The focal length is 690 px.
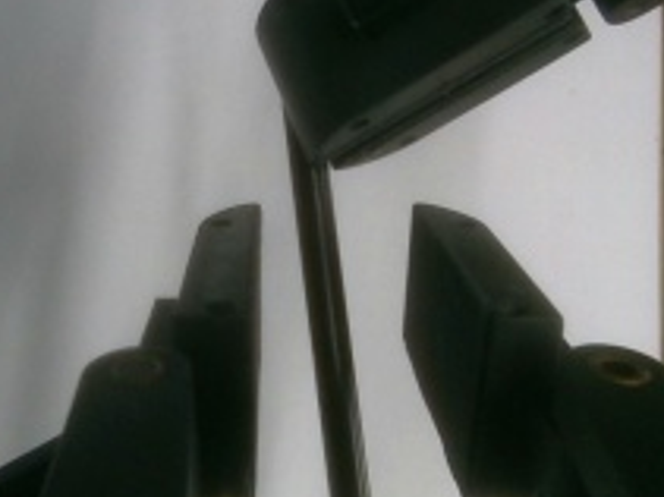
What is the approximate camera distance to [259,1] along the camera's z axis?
0.17m

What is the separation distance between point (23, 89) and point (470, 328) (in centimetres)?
9.4

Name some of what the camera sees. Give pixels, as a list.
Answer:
- rod (313,265)

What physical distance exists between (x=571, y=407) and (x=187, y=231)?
105 mm

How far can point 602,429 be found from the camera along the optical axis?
0.07m

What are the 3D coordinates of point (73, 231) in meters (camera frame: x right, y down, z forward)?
(-0.052, -0.003, 0.133)

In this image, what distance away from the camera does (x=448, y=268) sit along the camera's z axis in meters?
0.09

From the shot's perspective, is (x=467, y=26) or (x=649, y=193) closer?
(x=467, y=26)

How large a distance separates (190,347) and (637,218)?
43.4cm

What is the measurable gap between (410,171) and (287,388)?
8.9 cm

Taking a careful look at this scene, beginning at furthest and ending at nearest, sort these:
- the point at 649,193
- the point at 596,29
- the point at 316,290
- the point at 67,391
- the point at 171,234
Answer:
the point at 649,193, the point at 596,29, the point at 171,234, the point at 67,391, the point at 316,290

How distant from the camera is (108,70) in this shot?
13.9 centimetres

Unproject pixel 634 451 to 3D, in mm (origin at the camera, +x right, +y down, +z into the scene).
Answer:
(26, 18, 63)

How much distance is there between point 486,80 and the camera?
0.336 ft

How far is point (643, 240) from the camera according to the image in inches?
18.14

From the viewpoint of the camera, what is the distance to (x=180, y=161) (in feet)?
0.51

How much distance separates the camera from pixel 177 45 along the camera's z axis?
153mm

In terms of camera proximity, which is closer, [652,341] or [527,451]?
[527,451]
